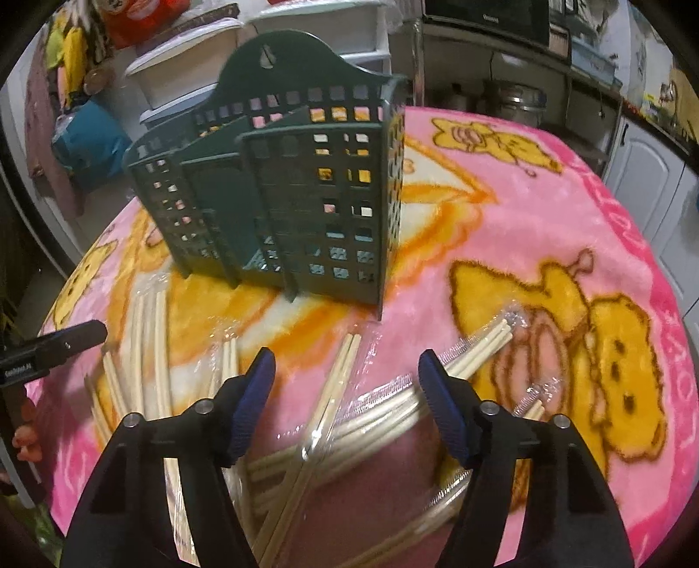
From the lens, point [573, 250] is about 0.165 metres away.
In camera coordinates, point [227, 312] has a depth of 0.174 metres.
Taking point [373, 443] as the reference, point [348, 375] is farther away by 0.025 metres.
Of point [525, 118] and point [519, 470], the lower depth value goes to point [519, 470].
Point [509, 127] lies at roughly 0.388 metres from the camera.
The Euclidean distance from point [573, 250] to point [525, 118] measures 0.808 metres.
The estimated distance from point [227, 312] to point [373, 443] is 0.128 metres.
